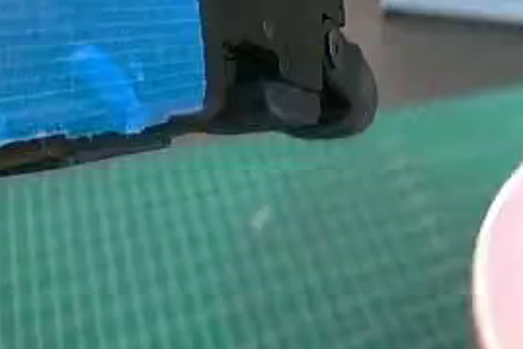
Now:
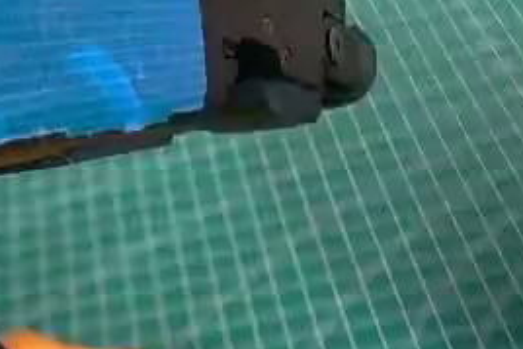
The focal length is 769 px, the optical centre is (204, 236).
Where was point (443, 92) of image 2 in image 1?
[387, 266]
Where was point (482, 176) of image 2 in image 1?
[419, 343]
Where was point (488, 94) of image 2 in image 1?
[425, 267]
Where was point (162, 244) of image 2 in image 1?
out of view
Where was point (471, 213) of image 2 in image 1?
out of view
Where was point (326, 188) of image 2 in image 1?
out of view
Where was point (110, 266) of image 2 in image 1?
out of view
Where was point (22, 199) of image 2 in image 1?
out of view
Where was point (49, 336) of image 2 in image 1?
out of view
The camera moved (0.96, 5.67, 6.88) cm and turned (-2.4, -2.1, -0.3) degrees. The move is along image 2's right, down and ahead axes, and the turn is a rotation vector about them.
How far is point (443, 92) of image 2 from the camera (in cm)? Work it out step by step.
Match in image 1: (387, 266)
Lens distortion: small
With the camera's turn undone = (387, 266) rotated by (2.4, 2.1, 0.3) degrees = (417, 235)
Shift in y = 235 − 92 = 143 px
Pixels from centre = 235 − 236 = -1 px
Depth = (focal length × move down − pixels from centre × move ahead) / shift = (769 × 5.67 − (-1) × 6.88) / 143 = (4360.23 − (-6.88)) / 143 = 4367.11 / 143 = 30.5 cm
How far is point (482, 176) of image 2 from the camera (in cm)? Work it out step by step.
Match in image 1: (419, 343)
Lens distortion: small
With the camera's turn undone = (419, 343) rotated by (2.4, 2.1, 0.3) degrees = (448, 313)
Shift in y = 313 − 176 = 137 px
Pixels from centre = 313 − 236 = 77 px
Depth = (focal length × move down − pixels from centre × move ahead) / shift = (769 × 5.67 − 77 × 6.88) / 137 = (4360.23 − 529.76) / 137 = 3830.47 / 137 = 28.0 cm
